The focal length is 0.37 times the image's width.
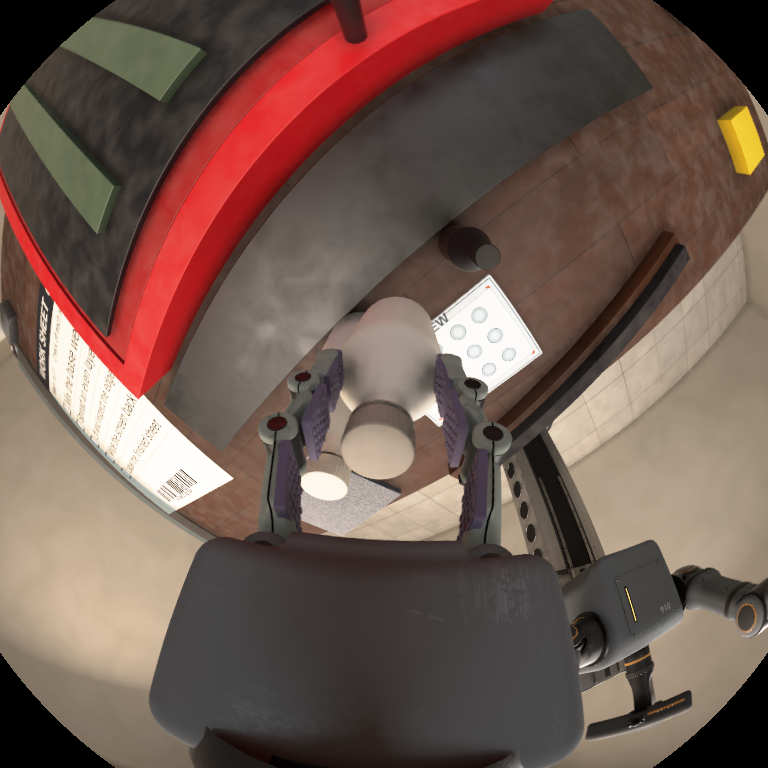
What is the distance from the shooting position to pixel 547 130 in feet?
0.688

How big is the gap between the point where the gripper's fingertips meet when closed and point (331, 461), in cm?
8.6

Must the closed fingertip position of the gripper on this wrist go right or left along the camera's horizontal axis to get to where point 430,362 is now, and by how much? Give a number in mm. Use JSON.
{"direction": "right", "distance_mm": 24}

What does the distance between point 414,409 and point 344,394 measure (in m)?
0.043

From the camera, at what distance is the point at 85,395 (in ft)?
1.700

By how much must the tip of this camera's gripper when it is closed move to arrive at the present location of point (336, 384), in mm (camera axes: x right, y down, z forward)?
(-26, -1, 0)

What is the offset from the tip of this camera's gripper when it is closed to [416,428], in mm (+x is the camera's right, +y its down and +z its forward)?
(56, 79, 359)

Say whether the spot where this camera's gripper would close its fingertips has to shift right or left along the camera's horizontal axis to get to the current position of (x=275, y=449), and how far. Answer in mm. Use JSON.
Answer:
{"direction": "left", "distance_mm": 38}

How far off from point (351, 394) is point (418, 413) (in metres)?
0.037

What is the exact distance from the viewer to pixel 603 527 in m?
1.175

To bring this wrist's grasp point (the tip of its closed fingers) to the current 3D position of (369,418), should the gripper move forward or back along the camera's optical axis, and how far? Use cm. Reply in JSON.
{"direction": "back", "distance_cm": 3.4}

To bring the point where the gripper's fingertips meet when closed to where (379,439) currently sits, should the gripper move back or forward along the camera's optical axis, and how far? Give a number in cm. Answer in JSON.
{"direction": "back", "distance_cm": 3.5}

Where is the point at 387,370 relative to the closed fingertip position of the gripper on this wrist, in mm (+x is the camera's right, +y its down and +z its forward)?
(0, -8, -2)

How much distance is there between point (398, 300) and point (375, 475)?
0.159 m

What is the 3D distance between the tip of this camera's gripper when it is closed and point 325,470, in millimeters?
85

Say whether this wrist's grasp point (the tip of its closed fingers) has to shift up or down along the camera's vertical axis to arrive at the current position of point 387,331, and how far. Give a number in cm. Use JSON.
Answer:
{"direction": "up", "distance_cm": 3.0}

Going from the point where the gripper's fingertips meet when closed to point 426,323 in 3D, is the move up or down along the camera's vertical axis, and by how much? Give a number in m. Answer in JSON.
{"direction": "up", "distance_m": 0.043}

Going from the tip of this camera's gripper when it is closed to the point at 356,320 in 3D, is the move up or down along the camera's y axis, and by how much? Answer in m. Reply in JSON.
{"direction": "up", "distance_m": 0.082}

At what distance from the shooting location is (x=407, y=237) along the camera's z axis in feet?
1.018

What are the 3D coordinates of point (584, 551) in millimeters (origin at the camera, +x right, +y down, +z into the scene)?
(559, 467, 549)
